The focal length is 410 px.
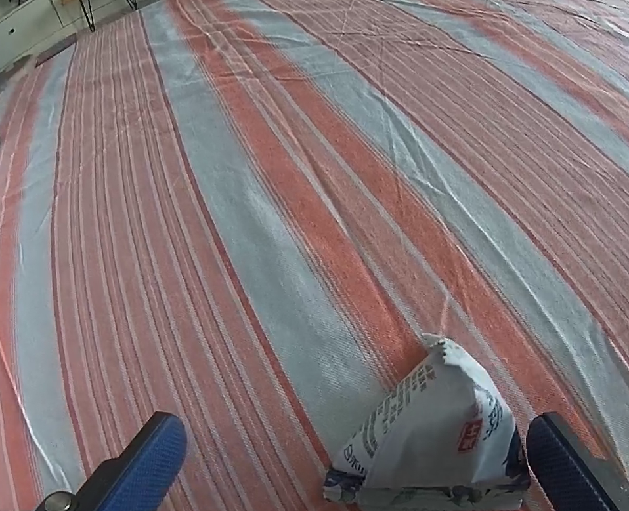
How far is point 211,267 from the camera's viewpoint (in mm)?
154

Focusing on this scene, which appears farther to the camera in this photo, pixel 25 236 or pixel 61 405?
pixel 25 236

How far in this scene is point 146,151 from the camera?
20.5cm

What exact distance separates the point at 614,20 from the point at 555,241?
36.0 centimetres

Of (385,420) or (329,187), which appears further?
(329,187)

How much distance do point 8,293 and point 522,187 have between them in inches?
9.99

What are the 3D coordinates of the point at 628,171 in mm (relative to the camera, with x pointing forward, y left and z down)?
(161, -160, -49)

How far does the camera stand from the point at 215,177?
0.601 feet

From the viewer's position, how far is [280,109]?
0.681 feet

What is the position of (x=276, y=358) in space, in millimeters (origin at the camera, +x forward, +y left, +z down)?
(130, 13, 34)

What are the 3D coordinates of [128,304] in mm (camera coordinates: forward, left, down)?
(150, 75, 18)

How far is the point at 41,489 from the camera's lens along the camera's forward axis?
0.359 feet

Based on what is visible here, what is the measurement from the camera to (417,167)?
0.564 ft

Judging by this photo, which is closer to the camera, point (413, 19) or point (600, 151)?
point (600, 151)

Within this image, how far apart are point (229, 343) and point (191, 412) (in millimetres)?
27

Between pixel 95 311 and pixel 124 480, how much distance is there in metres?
0.098

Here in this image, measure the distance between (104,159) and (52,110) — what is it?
0.128 m

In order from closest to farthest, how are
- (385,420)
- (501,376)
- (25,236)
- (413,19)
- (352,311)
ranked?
(385,420)
(501,376)
(352,311)
(25,236)
(413,19)

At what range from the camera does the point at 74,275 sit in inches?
6.42

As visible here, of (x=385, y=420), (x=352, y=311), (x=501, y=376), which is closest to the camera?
(x=385, y=420)

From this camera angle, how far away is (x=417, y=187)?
165 millimetres

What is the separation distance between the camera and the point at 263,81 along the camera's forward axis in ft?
0.746

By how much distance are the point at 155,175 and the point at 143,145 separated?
3.2 centimetres
